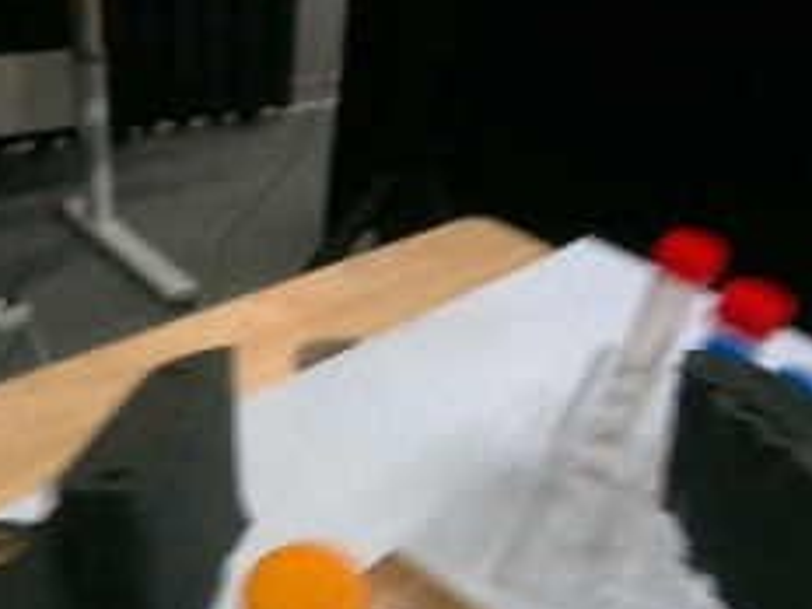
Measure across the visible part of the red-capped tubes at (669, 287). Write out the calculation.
True span: about 5.5 cm
Endpoints: (624, 360), (705, 230)
Span in the image = sqrt((705 - 624)^2 + (360 - 230)^2) = 153 px
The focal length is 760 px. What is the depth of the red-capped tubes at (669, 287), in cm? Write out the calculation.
Distance = focal length * true span / span in the image = 760 * 5.5 / 153 = 27.3 cm
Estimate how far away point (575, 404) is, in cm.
26.7
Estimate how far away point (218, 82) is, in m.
2.303
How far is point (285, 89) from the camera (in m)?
2.511
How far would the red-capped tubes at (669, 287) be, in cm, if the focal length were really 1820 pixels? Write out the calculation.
Distance = focal length * true span / span in the image = 1820 * 5.5 / 153 = 65.4 cm
